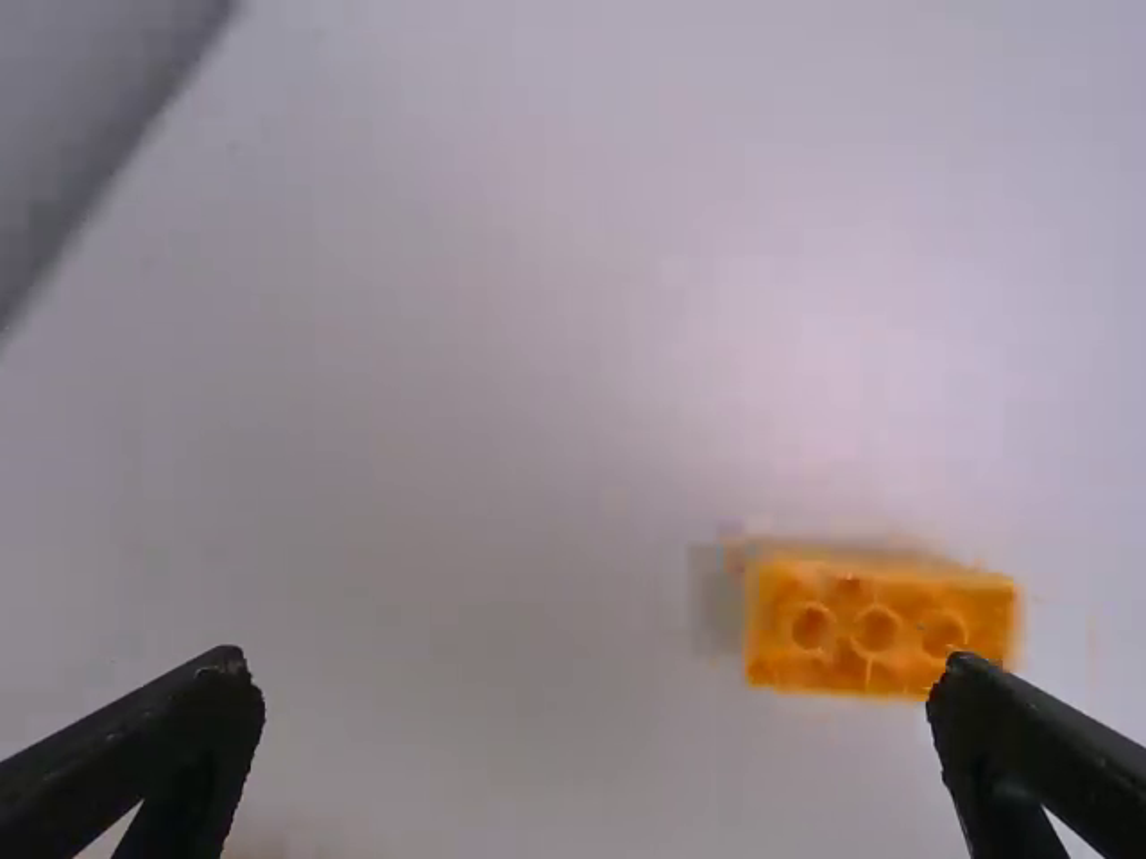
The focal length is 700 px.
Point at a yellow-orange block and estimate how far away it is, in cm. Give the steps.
Pixel: (842, 621)
Edge pixels: (746, 617), (1014, 633)
Apparent size = √((1014 − 746)² + (633 − 617)²) = 268 px
Real size ≈ 6.6 cm
Distance from the camera = focal length × real size ÷ apparent size = 700 × 6.6 ÷ 268 = 17.2 cm
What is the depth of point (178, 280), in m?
0.184
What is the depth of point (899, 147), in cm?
18.1
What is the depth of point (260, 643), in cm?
19.4
